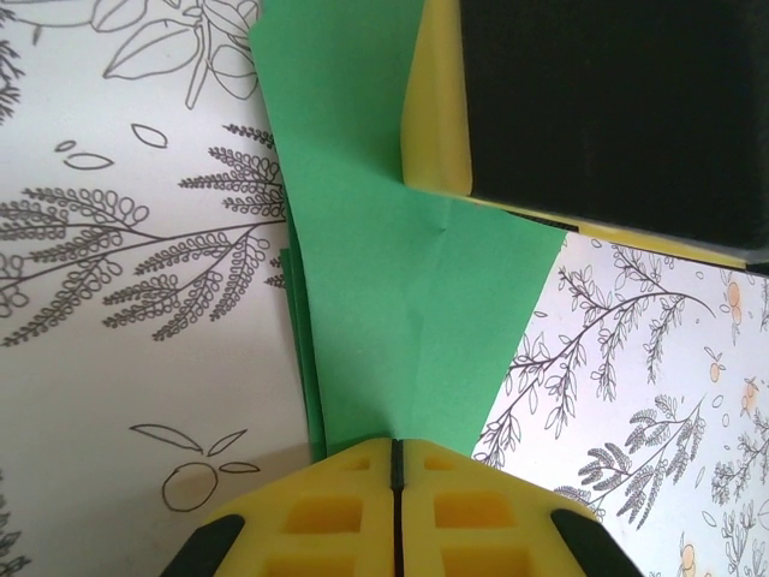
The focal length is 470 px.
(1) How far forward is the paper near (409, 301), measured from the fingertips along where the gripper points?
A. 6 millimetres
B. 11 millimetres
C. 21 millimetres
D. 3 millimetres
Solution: C.
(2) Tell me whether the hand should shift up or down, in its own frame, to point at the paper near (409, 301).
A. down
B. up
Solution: B.
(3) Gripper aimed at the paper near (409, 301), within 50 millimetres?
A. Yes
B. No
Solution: A.
